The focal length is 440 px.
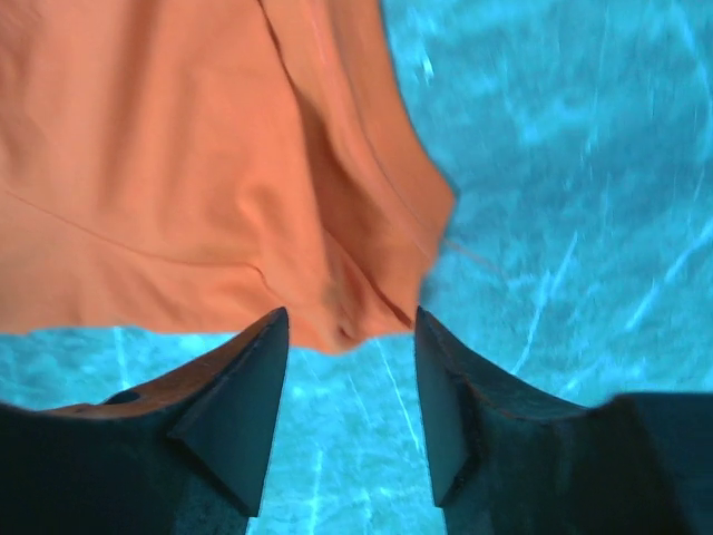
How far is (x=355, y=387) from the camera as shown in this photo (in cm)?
24.8

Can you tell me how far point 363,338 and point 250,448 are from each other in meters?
0.12

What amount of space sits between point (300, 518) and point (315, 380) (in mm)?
115

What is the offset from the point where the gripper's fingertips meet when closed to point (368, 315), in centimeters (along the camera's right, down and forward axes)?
(0.7, 0.6, 6.5)

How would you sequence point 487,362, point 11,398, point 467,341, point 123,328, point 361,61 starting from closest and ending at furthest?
1. point 487,362
2. point 361,61
3. point 467,341
4. point 123,328
5. point 11,398

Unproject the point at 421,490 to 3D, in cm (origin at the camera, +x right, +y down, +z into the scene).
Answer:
(3.5, 14.0, 27.0)

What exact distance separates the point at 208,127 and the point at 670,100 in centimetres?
19.9

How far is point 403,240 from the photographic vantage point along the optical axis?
201 millimetres

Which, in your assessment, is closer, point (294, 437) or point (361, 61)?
point (361, 61)

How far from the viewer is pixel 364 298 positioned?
0.21 meters

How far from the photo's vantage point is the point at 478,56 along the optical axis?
17.9 centimetres

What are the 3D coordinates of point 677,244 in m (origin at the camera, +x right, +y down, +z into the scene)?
(0.142, -0.009, 0.197)

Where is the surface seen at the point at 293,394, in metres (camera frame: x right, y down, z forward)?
(-0.042, 0.075, 0.255)

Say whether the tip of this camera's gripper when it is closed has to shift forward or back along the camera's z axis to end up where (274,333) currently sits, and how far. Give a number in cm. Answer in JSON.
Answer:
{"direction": "back", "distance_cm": 2.3}

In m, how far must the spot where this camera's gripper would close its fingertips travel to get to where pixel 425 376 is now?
0.04

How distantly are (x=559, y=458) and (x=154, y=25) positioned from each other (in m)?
0.22

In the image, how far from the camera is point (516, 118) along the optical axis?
186 mm

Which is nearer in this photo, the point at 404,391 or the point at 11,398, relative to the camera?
the point at 404,391

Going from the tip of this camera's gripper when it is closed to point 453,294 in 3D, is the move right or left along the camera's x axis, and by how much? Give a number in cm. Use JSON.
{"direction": "right", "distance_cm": 5.0}

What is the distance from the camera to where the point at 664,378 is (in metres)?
0.22

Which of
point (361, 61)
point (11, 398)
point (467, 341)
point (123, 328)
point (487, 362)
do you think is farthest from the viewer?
point (11, 398)

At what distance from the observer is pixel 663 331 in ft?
0.70

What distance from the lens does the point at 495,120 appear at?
0.19 metres

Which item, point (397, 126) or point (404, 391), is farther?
point (404, 391)

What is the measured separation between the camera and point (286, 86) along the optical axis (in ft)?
0.61

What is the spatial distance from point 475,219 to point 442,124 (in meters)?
0.05
